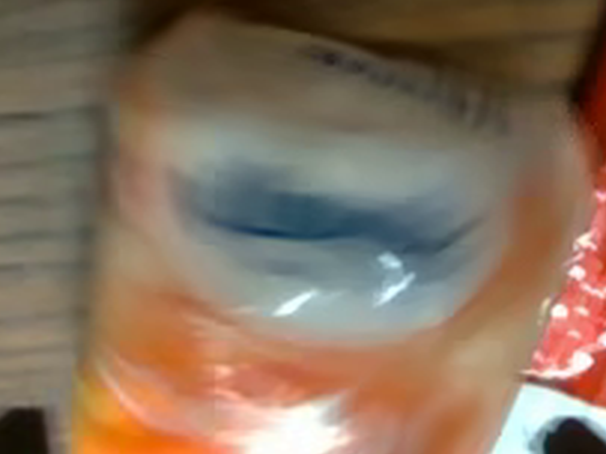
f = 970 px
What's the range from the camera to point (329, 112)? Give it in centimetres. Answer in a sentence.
The estimated depth of point (329, 112) from the camera is 10.0 cm.
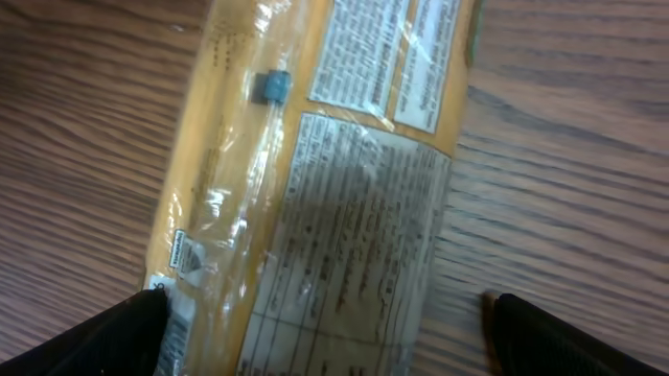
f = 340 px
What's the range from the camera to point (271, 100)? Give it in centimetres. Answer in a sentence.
The estimated depth of point (271, 100) from the camera is 8.2 cm.
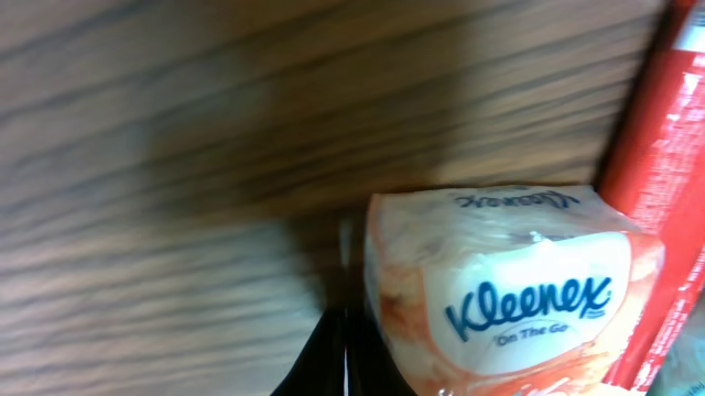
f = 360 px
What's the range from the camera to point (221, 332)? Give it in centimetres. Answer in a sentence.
The estimated depth of point (221, 332) from the camera is 9.7 cm.
